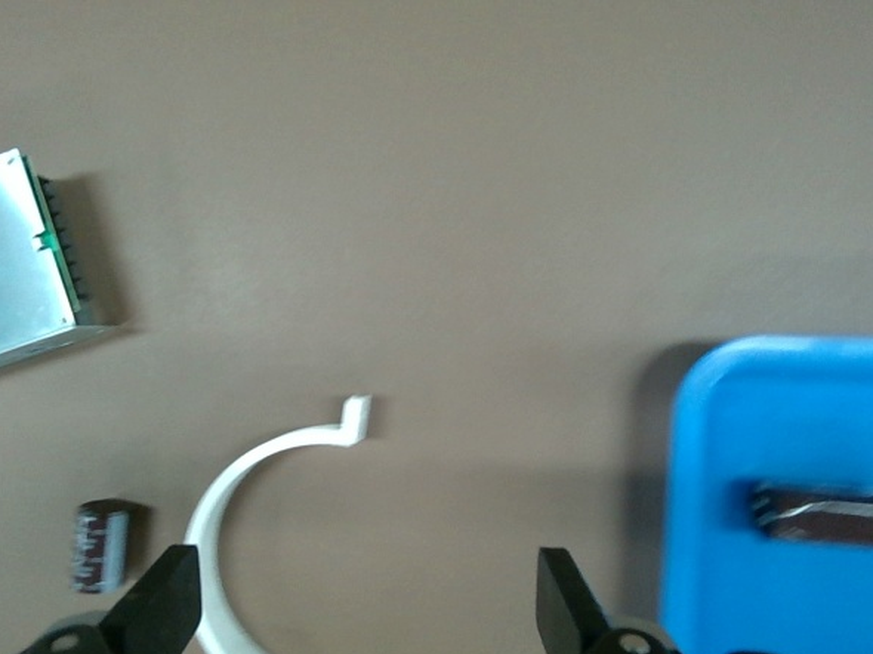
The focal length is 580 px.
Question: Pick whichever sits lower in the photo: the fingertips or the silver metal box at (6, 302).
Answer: the fingertips

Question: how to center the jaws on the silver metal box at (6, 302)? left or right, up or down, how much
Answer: left 201 mm; up 81 mm

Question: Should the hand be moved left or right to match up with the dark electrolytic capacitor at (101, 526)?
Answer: left

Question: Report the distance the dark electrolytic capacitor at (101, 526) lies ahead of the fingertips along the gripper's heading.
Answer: 150 mm

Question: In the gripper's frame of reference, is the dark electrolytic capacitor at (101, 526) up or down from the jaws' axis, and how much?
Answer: down 43 mm

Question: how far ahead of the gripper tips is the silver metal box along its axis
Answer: 145 mm

